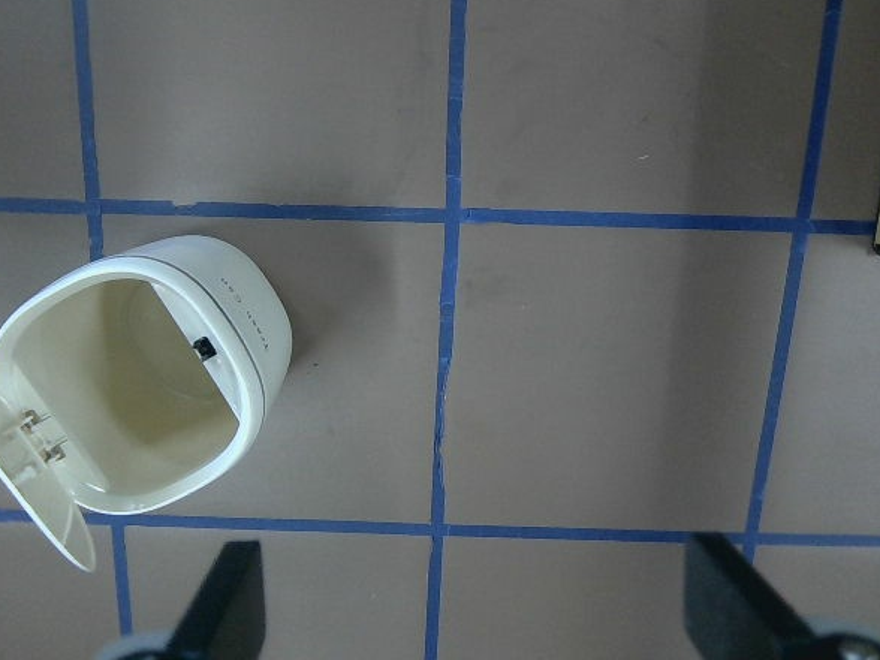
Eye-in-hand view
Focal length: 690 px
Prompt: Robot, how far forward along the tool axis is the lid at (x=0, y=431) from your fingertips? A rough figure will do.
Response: Roughly 18 cm

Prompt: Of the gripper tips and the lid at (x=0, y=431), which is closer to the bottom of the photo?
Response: The gripper tips

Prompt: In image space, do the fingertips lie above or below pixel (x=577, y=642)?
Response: Above

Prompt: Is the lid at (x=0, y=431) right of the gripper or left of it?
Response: Left

